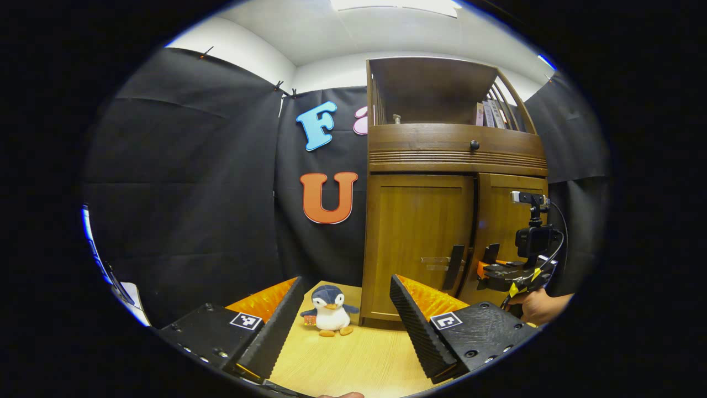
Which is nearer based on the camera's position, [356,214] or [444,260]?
[444,260]

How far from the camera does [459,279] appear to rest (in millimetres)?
378

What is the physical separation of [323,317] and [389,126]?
0.670 metres

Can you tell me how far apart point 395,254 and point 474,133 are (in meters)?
0.424

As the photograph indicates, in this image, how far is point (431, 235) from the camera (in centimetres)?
40.1

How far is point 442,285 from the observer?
0.393 metres

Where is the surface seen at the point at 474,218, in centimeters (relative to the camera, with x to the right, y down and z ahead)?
(31.1, 5.1, 36.7)

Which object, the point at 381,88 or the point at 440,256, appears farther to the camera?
the point at 381,88

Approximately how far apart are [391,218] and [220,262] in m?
0.759

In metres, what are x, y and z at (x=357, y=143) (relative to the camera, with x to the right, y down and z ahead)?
(0.034, -0.355, 0.938)

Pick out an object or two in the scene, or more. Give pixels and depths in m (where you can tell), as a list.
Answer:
- toy penguin (330, 318): 0.433 m
- bench (353, 359)
- shoe cabinet (453, 221): 0.383 m

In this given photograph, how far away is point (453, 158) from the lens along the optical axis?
37.4cm

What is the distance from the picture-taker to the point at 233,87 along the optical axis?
0.600m

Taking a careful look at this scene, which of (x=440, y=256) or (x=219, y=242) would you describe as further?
(x=219, y=242)

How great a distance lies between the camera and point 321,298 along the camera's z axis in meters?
0.427

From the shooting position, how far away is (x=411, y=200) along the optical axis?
0.414 meters

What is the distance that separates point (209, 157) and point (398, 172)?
0.775 metres

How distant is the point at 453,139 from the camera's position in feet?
1.225
